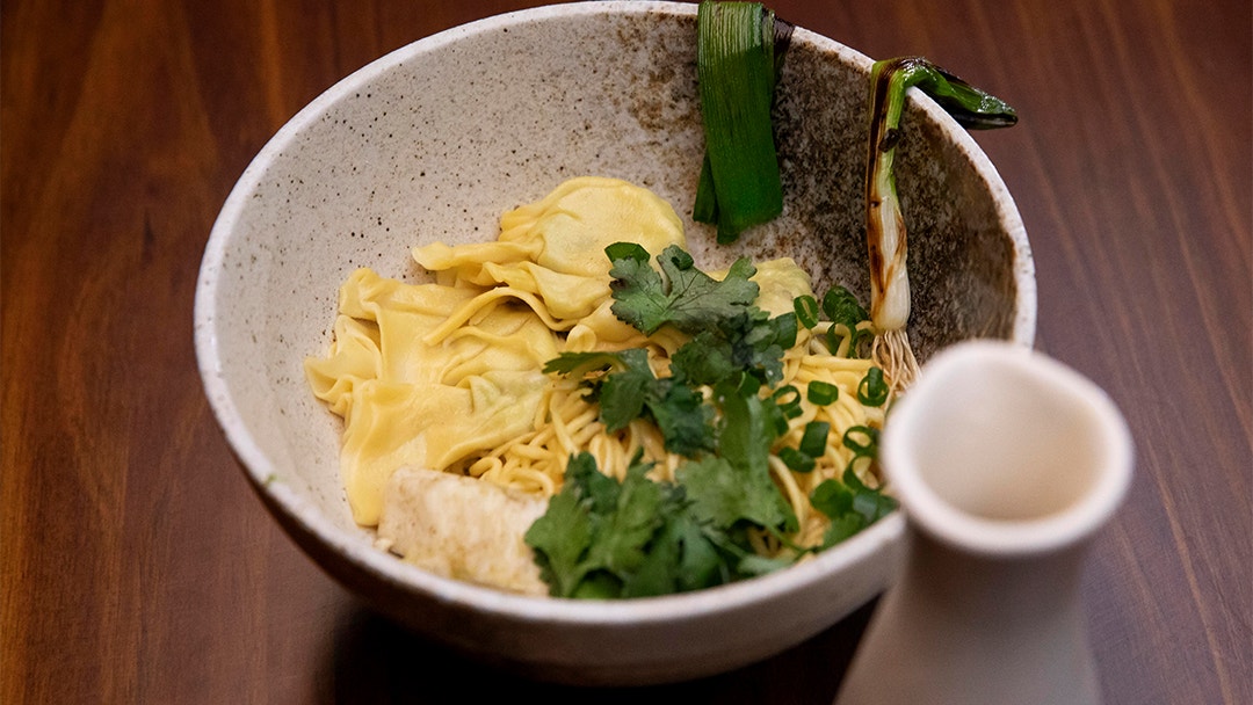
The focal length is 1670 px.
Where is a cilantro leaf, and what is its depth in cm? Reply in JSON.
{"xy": [738, 470], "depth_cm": 40.7}
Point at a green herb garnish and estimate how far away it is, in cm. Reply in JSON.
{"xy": [694, 428], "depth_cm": 41.8}
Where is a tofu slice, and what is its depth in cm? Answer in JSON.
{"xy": [463, 529], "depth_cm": 41.0}
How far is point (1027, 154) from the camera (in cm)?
56.4
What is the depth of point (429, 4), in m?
0.608
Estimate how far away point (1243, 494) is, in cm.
47.9
